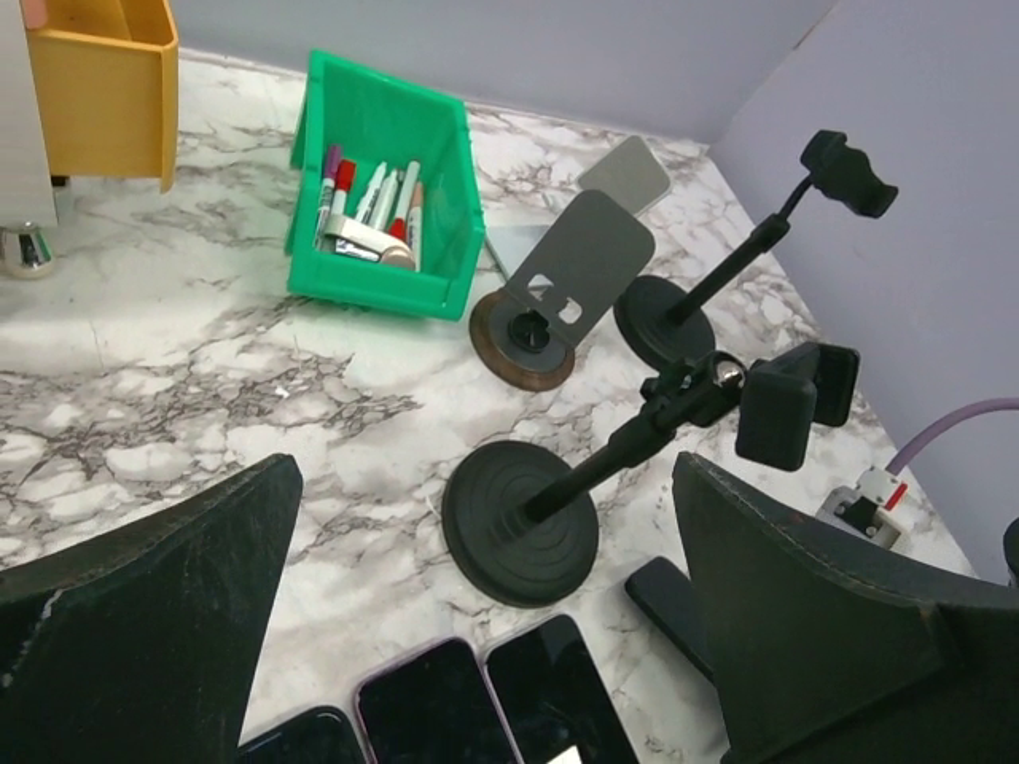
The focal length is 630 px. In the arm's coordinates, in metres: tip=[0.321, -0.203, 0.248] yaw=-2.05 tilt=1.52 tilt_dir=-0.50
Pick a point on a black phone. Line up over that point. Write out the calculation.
Black phone: pixel (320, 736)
Spot straight below the gripper: (293, 666)
Offset right in the picture ~ 0.017 m
Offset up in the picture ~ -0.031 m
Picture right, in the arm's axes = (cos(yaw), sin(yaw)) = (cos(-2.05), sin(-2.05)) = (-0.461, -0.887)
Picture up, in the arm's axes = (-sin(yaw), cos(yaw)) = (0.887, -0.461)
Move = offset right * picture right + offset up * picture up = 0.017 * (-0.461, -0.887) + (-0.031) * (0.887, -0.461) = (-0.035, -0.001) m
Goal = tip + move = (0.321, -0.203) + (-0.035, -0.001) = (0.286, -0.204) m
Length of the move = sqrt((-0.035)**2 + (-0.001)**2) = 0.035 m
Already lined up (within 0.02 m)? 0.035 >= 0.02, so no
